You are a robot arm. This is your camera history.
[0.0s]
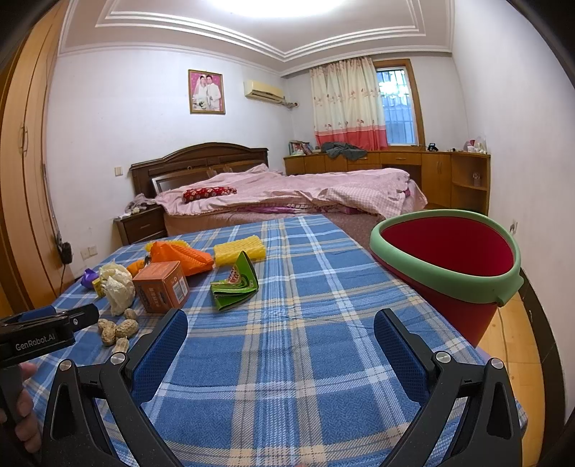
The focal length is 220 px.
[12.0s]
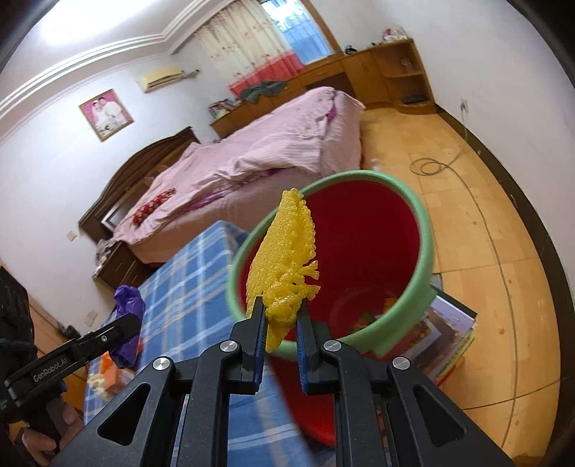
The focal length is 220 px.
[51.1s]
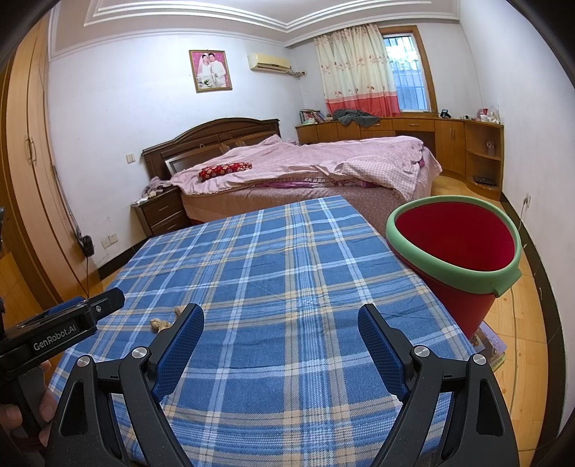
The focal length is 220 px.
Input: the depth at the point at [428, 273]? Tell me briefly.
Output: 0.22 m from the camera.
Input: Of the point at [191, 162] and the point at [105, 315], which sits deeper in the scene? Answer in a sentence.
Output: The point at [191, 162] lies farther out.
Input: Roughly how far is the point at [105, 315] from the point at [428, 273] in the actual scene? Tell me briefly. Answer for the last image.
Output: 0.33 m
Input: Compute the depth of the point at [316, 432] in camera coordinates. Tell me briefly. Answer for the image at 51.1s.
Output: Estimated at 0.12 m.
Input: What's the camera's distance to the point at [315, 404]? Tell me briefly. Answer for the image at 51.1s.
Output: About 0.14 m from the camera.
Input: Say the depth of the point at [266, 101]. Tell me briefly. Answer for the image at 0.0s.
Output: Looks like 3.12 m.
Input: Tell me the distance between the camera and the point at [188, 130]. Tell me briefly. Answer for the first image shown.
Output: 2.19 m from the camera.
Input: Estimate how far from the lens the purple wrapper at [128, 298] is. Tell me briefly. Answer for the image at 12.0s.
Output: Looks like 0.16 m.
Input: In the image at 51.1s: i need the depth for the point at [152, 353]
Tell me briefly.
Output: Approximately 0.07 m.
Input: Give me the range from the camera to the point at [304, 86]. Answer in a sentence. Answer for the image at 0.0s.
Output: Its depth is about 3.27 m.
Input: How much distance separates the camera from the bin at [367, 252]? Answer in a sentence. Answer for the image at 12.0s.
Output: I'd estimate 0.36 m.
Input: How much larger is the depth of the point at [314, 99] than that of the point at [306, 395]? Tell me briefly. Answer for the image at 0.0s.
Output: 3.10 m.
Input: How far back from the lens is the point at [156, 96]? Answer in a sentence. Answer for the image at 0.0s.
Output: That's 1.74 m.
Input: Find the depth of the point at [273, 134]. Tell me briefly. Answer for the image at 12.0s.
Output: About 0.86 m.
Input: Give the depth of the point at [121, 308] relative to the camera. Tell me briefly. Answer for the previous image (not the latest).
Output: About 0.15 m from the camera.
